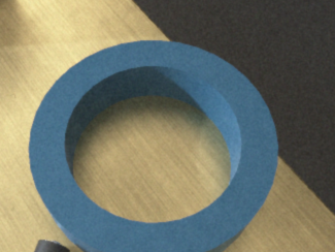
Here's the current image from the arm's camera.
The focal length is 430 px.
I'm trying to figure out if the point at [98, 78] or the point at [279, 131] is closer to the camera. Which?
the point at [98, 78]

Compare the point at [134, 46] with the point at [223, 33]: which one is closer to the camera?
the point at [134, 46]

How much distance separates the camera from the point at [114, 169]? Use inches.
roughly 7.9 inches

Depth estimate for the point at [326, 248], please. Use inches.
roughly 7.4 inches

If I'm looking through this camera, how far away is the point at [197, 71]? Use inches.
roughly 8.0 inches

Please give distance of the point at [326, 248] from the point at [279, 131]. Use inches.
roughly 22.7 inches

